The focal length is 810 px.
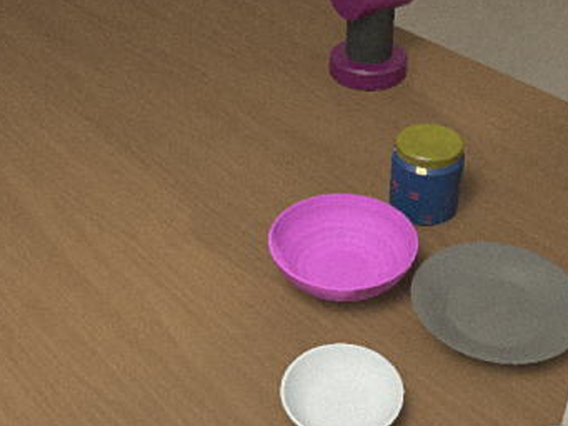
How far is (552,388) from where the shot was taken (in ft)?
2.611

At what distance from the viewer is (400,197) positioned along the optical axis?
0.982 m

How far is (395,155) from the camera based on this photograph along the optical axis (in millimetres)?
970

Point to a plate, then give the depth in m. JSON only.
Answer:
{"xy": [498, 303], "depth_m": 0.884}

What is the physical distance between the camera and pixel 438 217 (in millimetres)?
983

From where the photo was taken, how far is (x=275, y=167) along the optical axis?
1103 millimetres

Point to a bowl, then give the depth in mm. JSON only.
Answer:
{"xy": [343, 247], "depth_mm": 962}

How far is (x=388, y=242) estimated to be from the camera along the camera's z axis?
3.103 feet

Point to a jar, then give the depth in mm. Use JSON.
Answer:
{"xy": [427, 173], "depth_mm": 943}

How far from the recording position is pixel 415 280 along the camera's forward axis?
2.914 ft

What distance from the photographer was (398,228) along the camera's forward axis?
939mm
